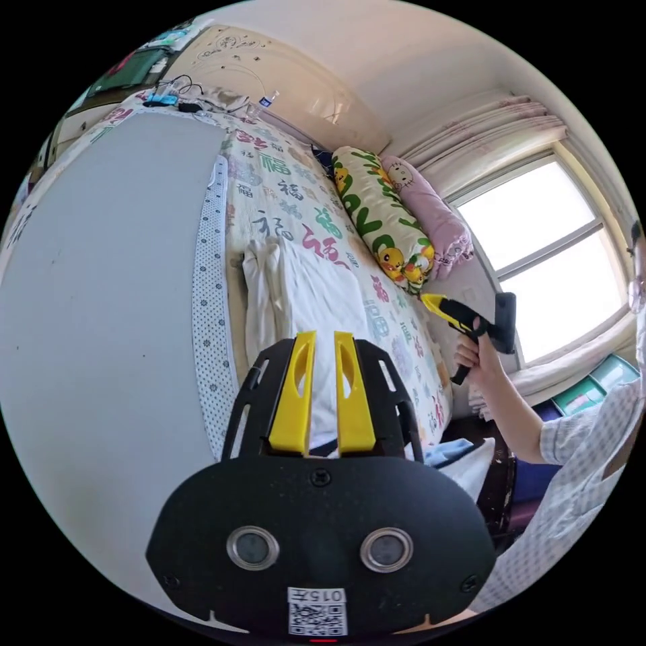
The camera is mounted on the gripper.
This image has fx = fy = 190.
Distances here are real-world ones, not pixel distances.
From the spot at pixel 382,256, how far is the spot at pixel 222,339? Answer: approx. 72.1 cm
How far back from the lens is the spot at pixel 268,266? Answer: approx. 27.4 cm
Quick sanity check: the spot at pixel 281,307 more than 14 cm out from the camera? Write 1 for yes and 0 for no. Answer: 1
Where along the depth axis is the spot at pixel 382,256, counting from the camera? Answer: approx. 75.0 cm
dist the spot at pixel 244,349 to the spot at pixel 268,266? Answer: approx. 12.9 cm
